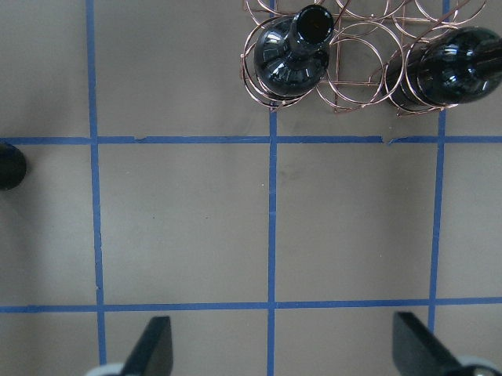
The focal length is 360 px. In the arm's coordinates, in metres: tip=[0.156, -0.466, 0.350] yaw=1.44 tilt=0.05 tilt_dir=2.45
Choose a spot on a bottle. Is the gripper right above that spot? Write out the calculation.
Bottle: at (306, 35)
Spot straight below the gripper: (255, 217)
Offset right in the image: about 0.028 m
Offset up in the image: about 0.157 m
Image right, in the arm's axes = (cos(yaw), sin(yaw)) = (cos(1.44), sin(1.44)) = (0.130, 0.991)
Image up, in the arm's axes = (-sin(yaw), cos(yaw)) = (-0.991, 0.130)
Move = offset right * image right + offset up * image up = 0.028 * (0.130, 0.991) + 0.157 * (-0.991, 0.130) = (-0.152, 0.048) m
New position = tip + move = (0.156, -0.466) + (-0.152, 0.048) = (0.004, -0.418) m
Distance to move = sqrt((-0.152)^2 + 0.048^2) = 0.159 m
Lined up (within 0.02 m)? 0.159 >= 0.02, so no
